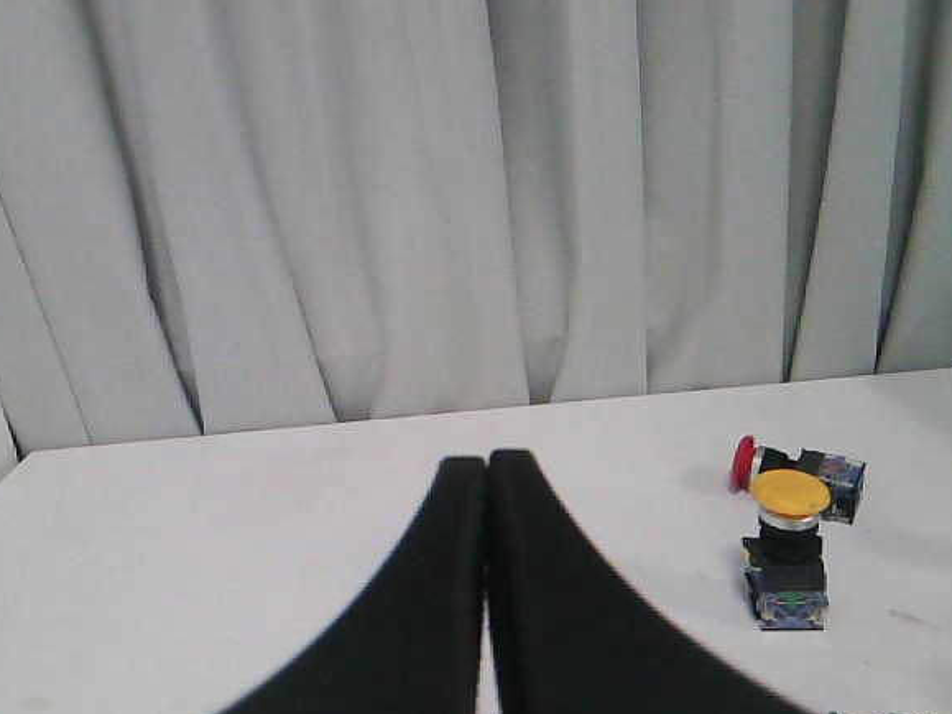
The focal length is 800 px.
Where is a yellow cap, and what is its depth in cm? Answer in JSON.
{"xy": [790, 494], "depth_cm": 40.1}
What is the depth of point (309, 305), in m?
0.64
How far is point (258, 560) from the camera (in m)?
0.51
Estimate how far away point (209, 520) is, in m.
0.56
